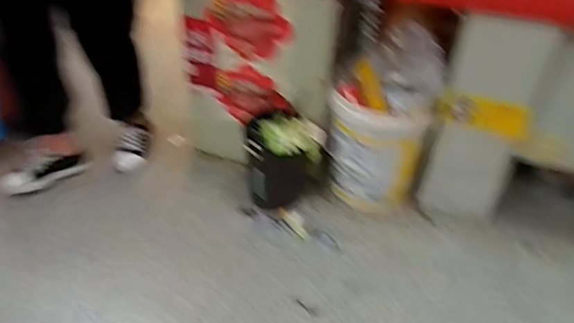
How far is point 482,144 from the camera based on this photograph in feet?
4.17

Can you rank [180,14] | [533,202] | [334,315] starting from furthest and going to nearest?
[533,202] → [180,14] → [334,315]

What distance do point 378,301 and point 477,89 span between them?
566 millimetres

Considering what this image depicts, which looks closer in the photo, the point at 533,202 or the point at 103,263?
the point at 103,263

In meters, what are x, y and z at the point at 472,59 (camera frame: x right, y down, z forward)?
(0.426, -0.233, 1.134)

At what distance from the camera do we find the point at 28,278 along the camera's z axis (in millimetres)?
1268

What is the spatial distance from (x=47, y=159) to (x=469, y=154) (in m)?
1.19

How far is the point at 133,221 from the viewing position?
4.503 feet

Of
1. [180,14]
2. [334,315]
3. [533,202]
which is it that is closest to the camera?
[334,315]

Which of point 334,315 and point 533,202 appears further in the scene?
point 533,202

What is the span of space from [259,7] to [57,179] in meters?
0.81

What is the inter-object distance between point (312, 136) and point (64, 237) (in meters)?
0.72

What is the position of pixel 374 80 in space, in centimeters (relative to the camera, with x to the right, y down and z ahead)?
(21.6, -20.0, 121.3)

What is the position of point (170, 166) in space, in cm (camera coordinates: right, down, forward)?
(-38.3, 1.7, 162.0)

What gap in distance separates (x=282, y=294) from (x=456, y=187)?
1.871 ft

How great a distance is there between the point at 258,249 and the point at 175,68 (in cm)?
58.2

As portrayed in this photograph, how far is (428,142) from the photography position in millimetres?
1312

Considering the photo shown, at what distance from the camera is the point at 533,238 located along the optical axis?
4.713 ft

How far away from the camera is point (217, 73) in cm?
134.7

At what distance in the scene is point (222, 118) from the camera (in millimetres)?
1520

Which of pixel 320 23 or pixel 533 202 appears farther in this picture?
pixel 533 202

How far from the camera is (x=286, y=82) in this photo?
1.33m

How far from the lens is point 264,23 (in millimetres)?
1239
